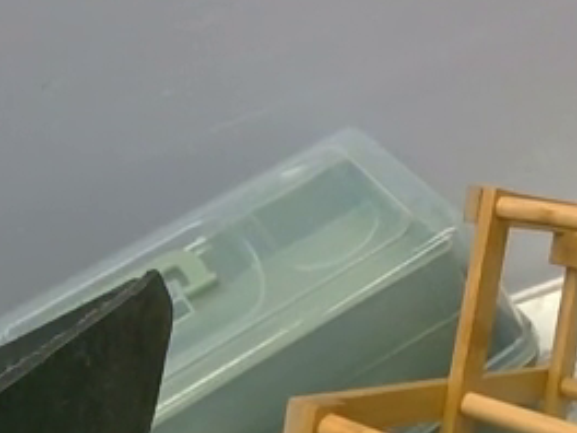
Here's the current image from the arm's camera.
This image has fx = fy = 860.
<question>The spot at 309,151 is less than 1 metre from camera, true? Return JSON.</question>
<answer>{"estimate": true}</answer>
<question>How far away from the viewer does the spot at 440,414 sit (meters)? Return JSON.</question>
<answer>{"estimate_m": 0.425}</answer>
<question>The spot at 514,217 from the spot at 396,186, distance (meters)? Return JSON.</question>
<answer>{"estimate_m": 0.137}</answer>
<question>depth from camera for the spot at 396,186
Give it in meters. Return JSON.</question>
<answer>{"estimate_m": 0.552}</answer>
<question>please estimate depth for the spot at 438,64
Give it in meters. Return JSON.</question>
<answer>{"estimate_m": 0.627}</answer>
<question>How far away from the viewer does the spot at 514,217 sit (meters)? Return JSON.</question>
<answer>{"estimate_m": 0.424}</answer>
